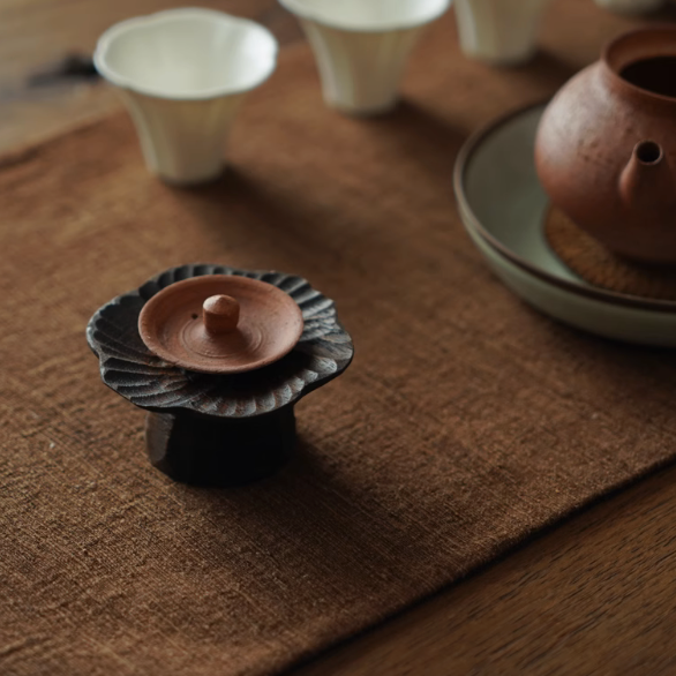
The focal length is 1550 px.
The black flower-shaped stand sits 470 mm from the camera.
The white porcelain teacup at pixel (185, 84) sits 662 mm from the camera.
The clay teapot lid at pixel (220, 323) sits 483 mm from the camera.
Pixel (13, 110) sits 687 mm from the camera.
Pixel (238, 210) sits 636 mm from the camera.
